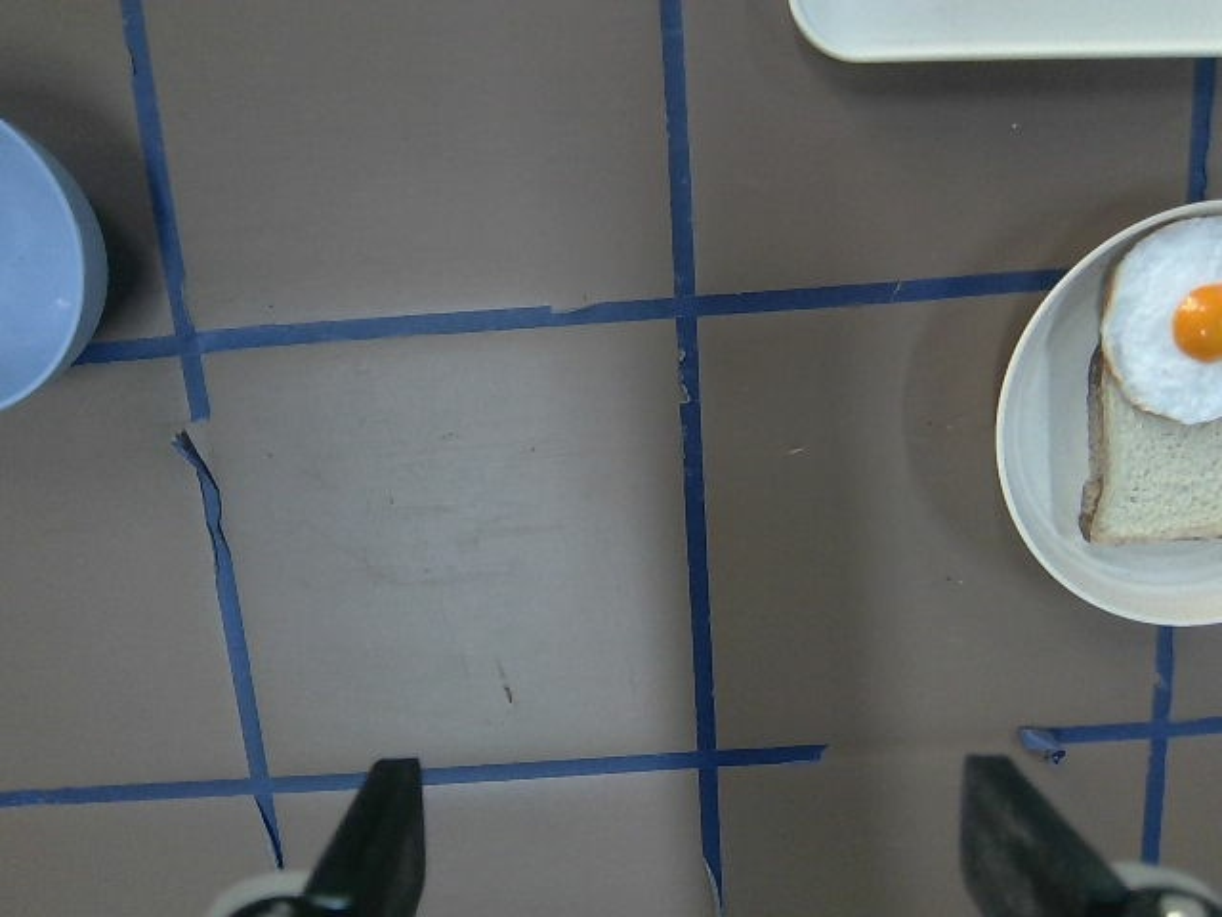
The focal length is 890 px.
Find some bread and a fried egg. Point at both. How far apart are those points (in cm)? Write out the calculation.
Bread: pixel (1152, 488), depth ≈ 42.1 cm
Fried egg: pixel (1159, 333), depth ≈ 39.6 cm
Difference across the image ≈ 7.1 cm
Depth difference = 42.1 − 39.6 = 2.5 cm
Straight-line distance = √(difference across the image² + depth difference²) = √(7.1² + 2.5²) = 7.5 cm
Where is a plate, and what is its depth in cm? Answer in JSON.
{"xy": [1156, 583], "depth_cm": 44.1}
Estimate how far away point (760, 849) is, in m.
0.485
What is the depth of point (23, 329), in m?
0.415
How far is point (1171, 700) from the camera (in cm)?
46.5
